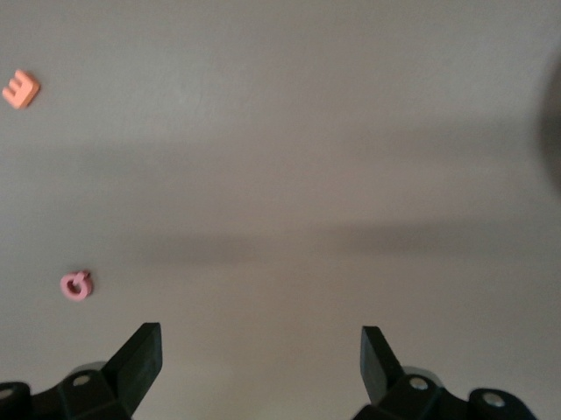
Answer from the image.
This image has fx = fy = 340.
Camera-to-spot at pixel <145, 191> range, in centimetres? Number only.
34
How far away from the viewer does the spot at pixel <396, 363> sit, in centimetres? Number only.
12
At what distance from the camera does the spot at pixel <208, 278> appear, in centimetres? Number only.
36
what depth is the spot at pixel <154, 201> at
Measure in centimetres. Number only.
34
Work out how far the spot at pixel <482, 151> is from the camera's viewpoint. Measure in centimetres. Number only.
29
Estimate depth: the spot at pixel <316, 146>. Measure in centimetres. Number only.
30
